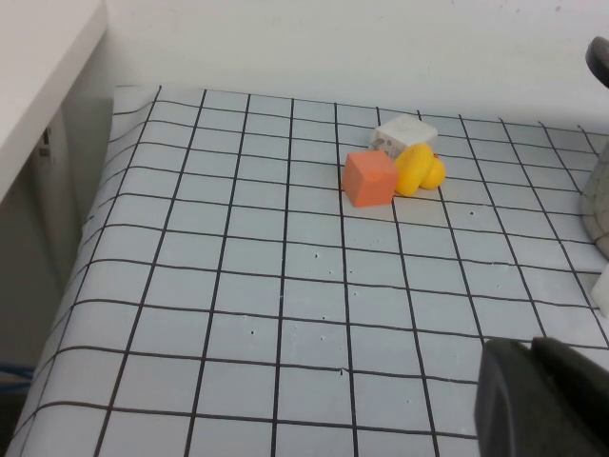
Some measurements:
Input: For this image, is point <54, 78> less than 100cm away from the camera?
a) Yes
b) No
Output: a)
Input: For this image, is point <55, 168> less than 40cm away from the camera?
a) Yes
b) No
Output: b)
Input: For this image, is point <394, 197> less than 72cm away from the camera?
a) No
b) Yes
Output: b)
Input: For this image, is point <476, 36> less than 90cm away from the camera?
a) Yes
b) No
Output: a)
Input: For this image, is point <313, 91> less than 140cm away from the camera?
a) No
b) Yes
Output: b)
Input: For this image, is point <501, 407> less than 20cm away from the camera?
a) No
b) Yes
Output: b)
